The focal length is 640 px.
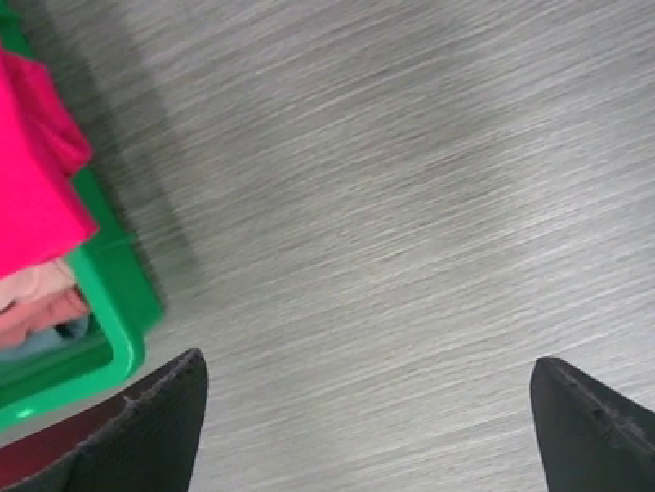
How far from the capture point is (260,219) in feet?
1.147

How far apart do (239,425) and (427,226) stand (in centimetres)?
16.2

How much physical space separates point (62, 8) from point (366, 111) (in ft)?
0.552

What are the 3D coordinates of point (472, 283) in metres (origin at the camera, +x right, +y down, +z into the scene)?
(0.076, 0.020, 0.329)

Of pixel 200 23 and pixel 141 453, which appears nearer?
pixel 141 453

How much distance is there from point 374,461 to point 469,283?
0.390 ft

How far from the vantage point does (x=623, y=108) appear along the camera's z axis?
29.7cm

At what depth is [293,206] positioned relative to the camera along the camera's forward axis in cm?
34.4

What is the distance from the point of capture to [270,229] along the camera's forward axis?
349 millimetres

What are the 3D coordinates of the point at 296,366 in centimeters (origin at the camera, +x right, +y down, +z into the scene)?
(-1.7, 6.8, 36.1)

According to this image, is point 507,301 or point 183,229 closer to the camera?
point 507,301

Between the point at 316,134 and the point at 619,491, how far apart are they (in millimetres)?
265

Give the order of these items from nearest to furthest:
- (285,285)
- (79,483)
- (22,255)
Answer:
(79,483) < (22,255) < (285,285)

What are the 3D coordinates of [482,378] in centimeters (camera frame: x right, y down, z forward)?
(8.4, 7.2, 33.8)

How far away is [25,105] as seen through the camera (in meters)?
0.289

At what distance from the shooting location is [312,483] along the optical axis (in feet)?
1.225

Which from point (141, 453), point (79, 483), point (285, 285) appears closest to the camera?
point (79, 483)

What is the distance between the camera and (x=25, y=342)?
0.373m

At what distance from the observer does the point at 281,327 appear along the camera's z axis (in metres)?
0.359

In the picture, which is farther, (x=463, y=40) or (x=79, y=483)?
(x=463, y=40)

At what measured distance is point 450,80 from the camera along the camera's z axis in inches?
12.35

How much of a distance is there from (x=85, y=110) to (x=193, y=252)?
3.71 inches

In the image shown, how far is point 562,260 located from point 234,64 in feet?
0.638
